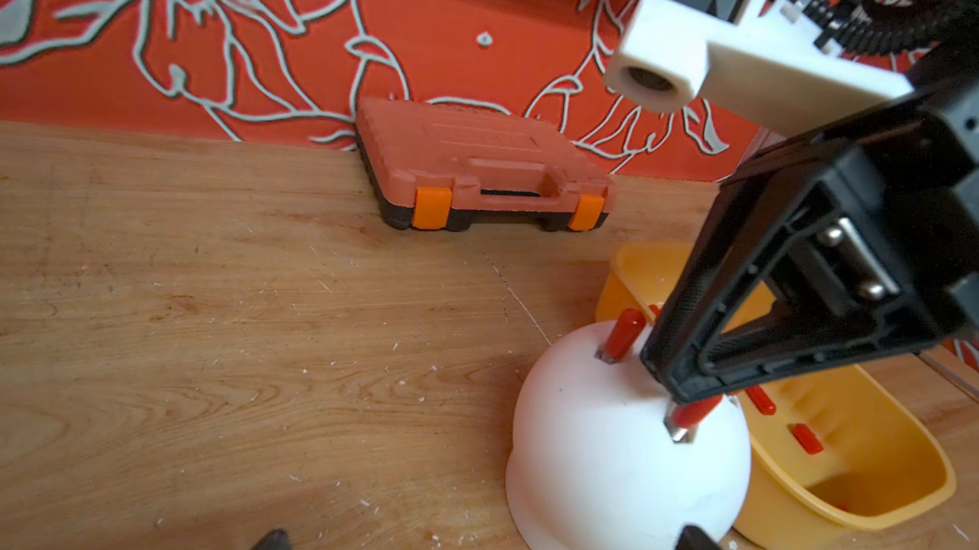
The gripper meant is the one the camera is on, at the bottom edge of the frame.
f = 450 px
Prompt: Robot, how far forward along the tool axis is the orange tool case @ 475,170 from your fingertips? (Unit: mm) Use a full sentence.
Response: In the pointing direction, the distance still to close between the jaws and the orange tool case @ 475,170 is 394 millimeters.

